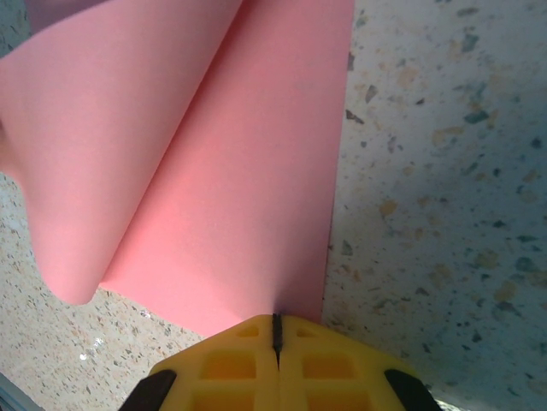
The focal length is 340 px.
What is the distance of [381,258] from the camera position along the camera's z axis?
0.238 feet

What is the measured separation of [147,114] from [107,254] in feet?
0.187

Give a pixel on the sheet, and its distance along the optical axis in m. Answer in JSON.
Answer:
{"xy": [240, 197], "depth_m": 0.084}

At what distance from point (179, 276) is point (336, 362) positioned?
5.7 cm

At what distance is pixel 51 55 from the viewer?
0.068 meters

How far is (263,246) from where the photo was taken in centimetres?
8.6

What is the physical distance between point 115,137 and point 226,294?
0.052 m

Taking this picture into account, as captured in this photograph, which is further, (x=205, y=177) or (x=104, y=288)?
(x=104, y=288)

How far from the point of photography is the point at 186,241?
0.325 ft

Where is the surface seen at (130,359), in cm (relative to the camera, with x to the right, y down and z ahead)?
(-6.4, 6.6, 14.6)

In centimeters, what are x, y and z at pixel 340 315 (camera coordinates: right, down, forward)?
(1.6, 2.6, 8.3)

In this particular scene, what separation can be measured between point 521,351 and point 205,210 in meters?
0.077

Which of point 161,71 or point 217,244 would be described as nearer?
point 161,71

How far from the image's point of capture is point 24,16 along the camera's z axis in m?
0.105

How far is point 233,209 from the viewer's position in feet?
0.284

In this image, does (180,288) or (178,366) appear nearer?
(178,366)

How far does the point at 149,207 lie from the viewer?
0.101 meters

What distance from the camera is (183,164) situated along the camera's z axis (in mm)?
89
